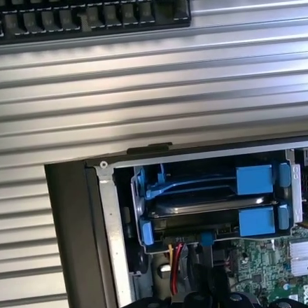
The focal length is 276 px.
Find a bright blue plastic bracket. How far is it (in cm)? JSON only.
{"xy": [253, 178], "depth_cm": 20.2}
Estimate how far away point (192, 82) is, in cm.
35.0
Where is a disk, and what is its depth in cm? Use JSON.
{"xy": [207, 205], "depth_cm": 21.2}
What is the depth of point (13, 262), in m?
0.368
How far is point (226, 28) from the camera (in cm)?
34.4
